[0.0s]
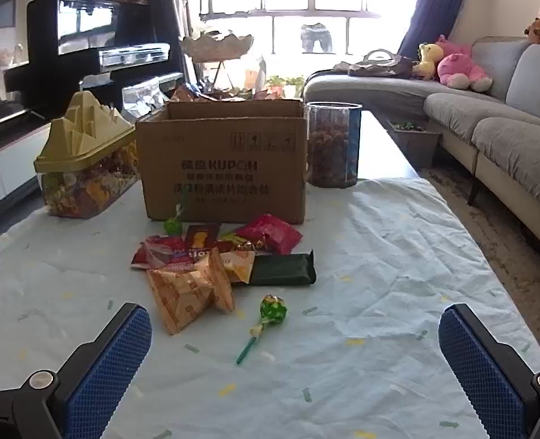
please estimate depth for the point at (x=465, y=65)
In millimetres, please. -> 2051 mm
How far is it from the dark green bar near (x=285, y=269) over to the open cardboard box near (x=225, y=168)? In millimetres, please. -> 161 mm
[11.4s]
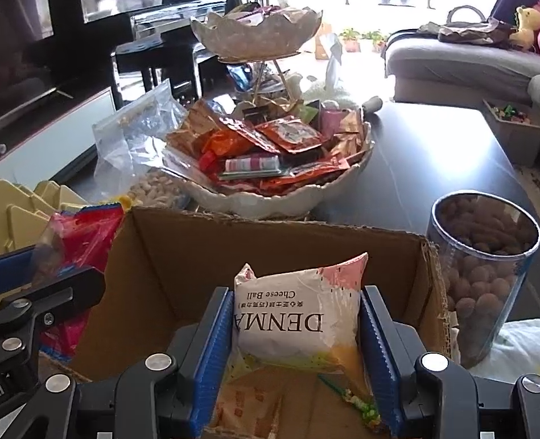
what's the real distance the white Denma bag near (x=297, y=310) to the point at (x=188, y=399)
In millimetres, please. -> 49 mm
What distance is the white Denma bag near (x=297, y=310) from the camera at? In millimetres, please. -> 110 mm
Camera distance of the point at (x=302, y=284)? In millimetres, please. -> 115 mm
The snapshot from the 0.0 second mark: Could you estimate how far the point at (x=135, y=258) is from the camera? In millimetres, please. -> 403 mm
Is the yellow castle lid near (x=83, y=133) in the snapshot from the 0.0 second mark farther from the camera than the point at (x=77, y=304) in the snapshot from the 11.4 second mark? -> yep
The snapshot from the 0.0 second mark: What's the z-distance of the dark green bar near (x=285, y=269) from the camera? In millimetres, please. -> 383 mm
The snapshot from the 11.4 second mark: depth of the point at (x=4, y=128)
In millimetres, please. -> 1199 mm
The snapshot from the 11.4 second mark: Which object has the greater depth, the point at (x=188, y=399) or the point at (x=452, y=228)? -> the point at (x=452, y=228)
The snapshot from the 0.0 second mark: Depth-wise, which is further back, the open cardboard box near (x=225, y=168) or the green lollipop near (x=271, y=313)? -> the open cardboard box
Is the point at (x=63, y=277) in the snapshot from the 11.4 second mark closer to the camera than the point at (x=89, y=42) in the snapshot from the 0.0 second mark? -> yep
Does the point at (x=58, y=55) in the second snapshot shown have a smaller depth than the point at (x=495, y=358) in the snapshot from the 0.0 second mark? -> nope
